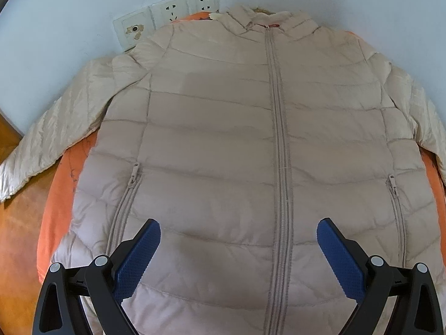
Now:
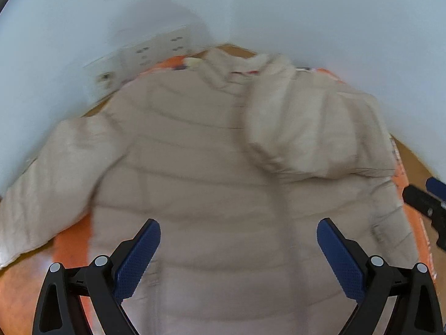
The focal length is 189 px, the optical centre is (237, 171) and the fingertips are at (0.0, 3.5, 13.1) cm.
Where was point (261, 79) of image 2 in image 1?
[281, 30]
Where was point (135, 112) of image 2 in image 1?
[155, 51]
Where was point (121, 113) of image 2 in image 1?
[142, 52]
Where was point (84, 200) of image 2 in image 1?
[95, 118]
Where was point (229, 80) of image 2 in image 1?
[249, 29]
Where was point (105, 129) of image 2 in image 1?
[125, 63]
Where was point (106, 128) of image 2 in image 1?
[127, 63]
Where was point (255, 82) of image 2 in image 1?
[275, 32]
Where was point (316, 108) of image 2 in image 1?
[335, 63]
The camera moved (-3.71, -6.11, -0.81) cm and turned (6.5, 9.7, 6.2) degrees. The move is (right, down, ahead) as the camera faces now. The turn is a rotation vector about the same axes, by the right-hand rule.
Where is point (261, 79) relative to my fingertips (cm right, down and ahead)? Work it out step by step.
Match in image 1: (281, 30)
Lens distortion: too large to triangulate
Estimated depth ≈ 30.0 cm
Right of the camera ≈ 4.2 cm
Down from the camera ≈ -16.0 cm
Offset = (right, down, depth) - fingertips = (4.2, -16.0, 30.0) - (0.0, 3.5, 13.1) = (4.2, -19.5, 16.9) cm
Is that point where the fingertips would close? no
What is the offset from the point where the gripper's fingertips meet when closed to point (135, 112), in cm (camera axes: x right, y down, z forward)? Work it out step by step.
Match in image 1: (155, 51)
Lens distortion: too large to triangulate
Estimated depth ≈ 23.2 cm
Right of the camera ≈ -14.5 cm
Down from the camera ≈ -8.4 cm
Offset = (right, down, depth) - fingertips = (-14.5, -8.4, 23.2) - (0.0, 3.5, 13.1) = (-14.5, -11.9, 10.1) cm
Is that point where the fingertips would close? no
